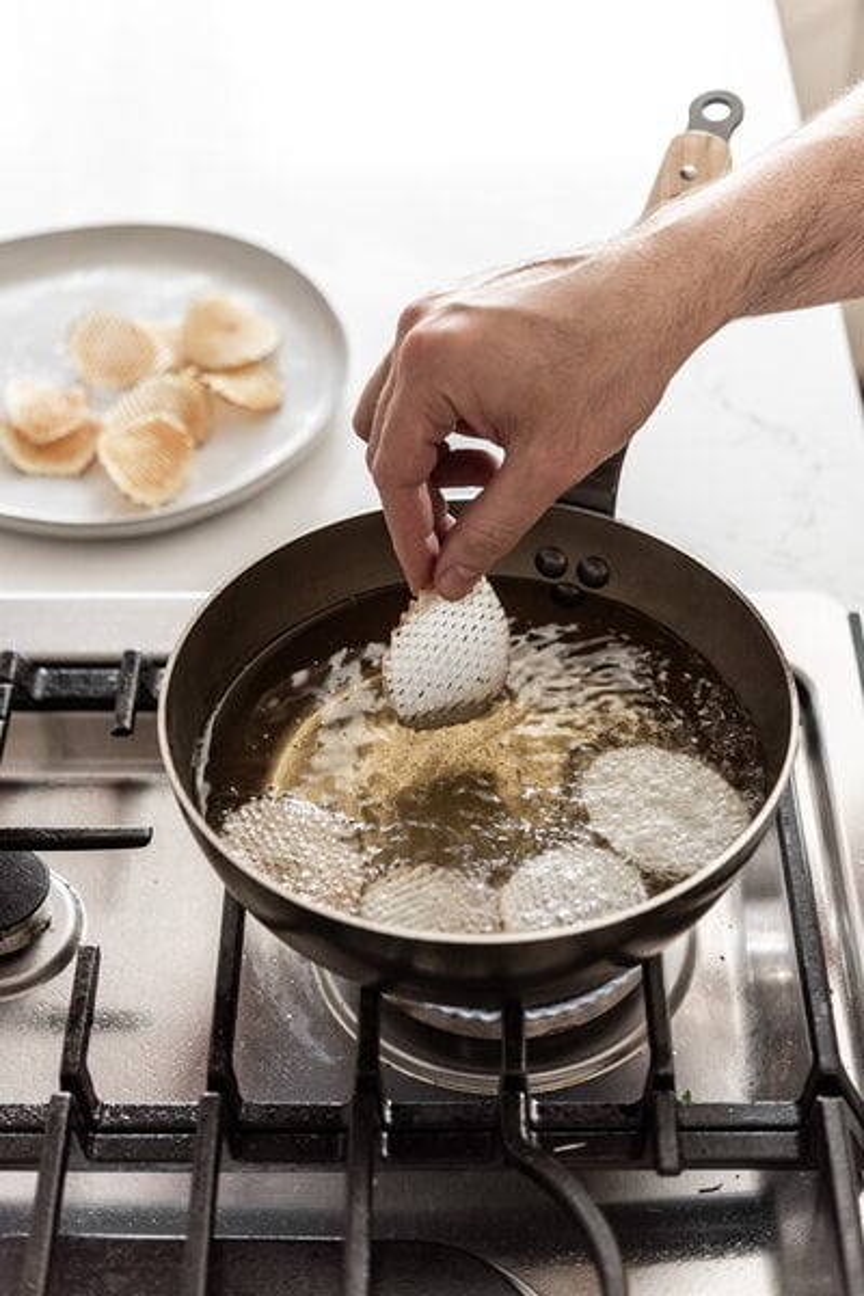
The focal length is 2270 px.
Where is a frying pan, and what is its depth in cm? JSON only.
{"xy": [560, 571], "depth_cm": 97.2}
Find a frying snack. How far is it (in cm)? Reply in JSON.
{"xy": [662, 808], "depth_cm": 87.2}
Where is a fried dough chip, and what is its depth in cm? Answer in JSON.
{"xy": [165, 402], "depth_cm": 114.4}
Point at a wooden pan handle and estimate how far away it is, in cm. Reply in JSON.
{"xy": [672, 182], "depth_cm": 95.8}
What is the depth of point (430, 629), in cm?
88.7
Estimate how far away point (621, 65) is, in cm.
136.6
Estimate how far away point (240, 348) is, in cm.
118.1
